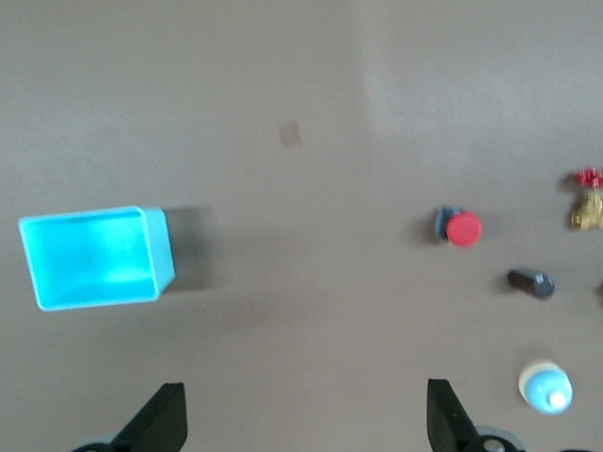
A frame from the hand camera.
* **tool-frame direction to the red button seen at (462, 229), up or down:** up
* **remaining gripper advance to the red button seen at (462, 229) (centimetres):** 29
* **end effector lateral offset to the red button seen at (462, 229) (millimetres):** 152 to the right
